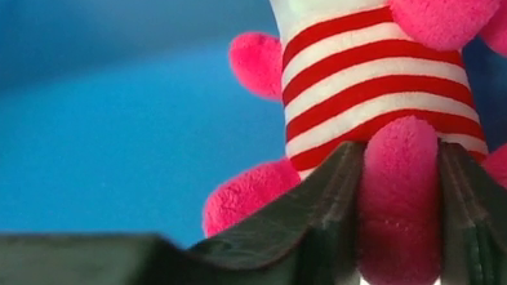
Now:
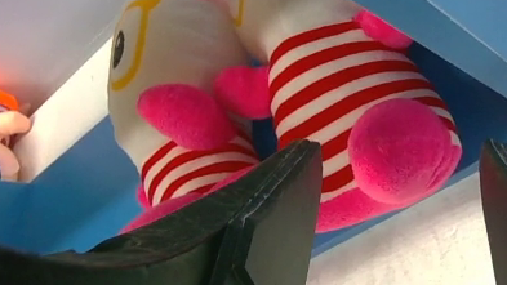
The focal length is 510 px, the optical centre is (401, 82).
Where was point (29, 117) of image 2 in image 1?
out of view
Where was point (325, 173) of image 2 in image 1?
out of view
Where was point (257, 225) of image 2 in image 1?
on the gripper
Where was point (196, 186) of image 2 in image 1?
[421, 104]
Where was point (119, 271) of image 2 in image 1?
on the gripper
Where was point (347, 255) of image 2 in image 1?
out of view
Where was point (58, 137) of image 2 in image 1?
out of view
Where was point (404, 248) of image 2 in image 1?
out of view
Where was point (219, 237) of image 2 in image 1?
on the gripper
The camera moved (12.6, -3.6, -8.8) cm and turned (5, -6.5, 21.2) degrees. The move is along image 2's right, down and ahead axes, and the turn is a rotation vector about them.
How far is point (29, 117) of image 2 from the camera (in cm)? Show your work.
Match in image 1: out of view, so can't triangulate
Depth by eye ~ 56.3 cm
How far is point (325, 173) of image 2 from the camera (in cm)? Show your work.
Match in image 1: out of view, so can't triangulate
Depth by eye ~ 20.8 cm
